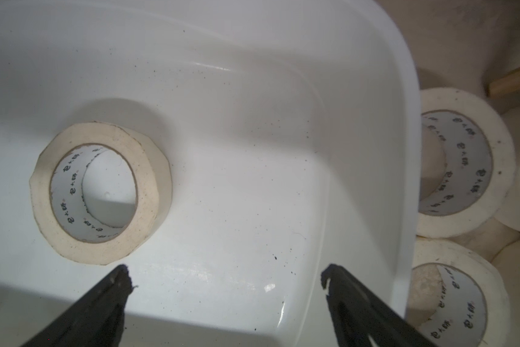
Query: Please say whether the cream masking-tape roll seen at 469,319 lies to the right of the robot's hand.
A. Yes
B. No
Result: A. Yes
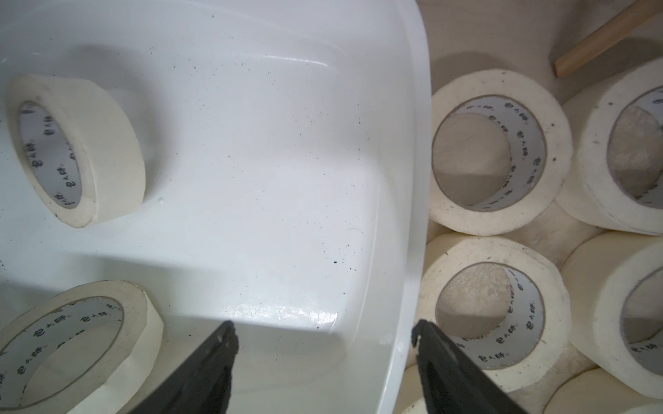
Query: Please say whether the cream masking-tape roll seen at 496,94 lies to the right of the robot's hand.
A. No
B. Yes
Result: B. Yes
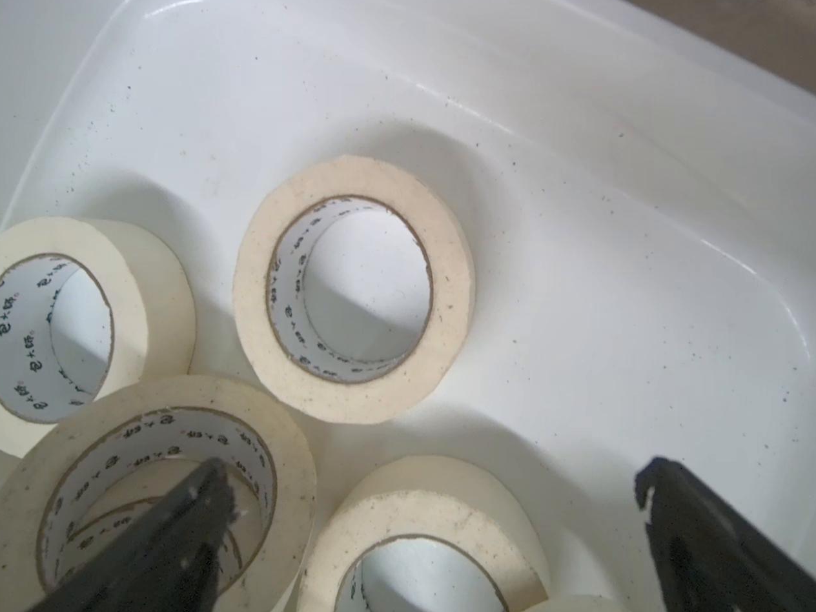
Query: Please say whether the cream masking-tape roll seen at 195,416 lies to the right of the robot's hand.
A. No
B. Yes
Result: A. No
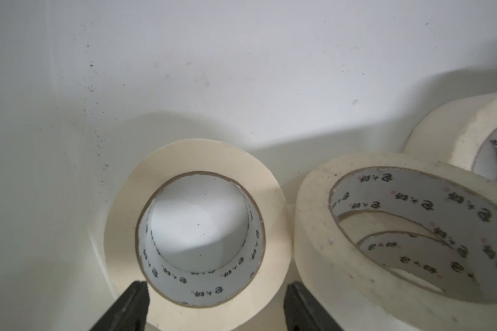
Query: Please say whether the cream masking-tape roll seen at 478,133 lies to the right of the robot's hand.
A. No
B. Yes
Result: B. Yes
